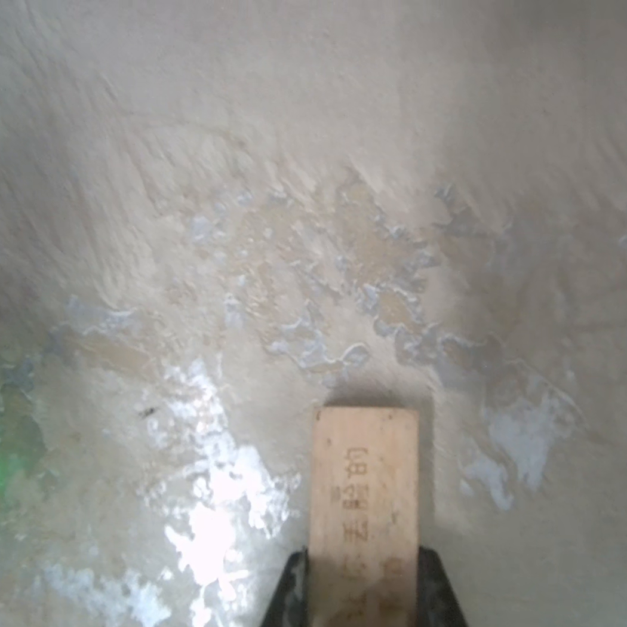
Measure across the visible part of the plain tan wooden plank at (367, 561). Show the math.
True span ≈ 2.4 cm
Edge pixels: (309, 561), (416, 562)
Apparent span = √((416 − 309)² + (562 − 561)²) = 107 px
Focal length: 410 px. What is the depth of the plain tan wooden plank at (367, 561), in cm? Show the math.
Depth = focal length × true span / apparent span = 410 × 2.4 / 107 = 9.2 cm
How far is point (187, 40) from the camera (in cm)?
12.5
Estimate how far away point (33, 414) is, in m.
0.110
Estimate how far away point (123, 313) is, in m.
0.113
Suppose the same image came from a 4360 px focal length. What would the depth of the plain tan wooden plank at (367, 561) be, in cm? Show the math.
Depth = focal length × true span / apparent span = 4360 × 2.4 / 107 = 97.8 cm
